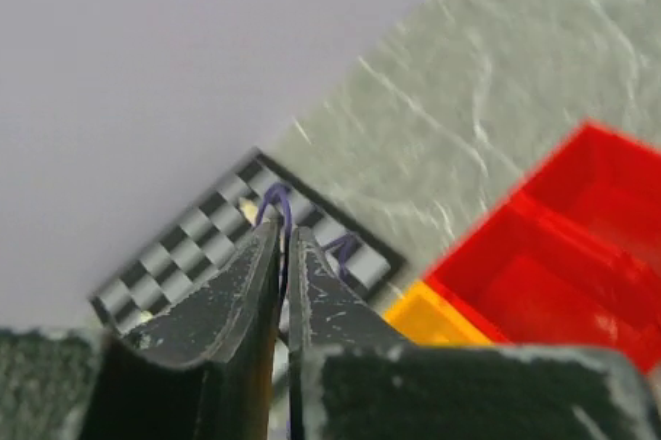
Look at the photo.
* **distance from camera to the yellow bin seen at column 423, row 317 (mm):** 540
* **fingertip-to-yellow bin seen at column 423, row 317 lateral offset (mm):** right: 114
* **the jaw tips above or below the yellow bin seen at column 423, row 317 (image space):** above
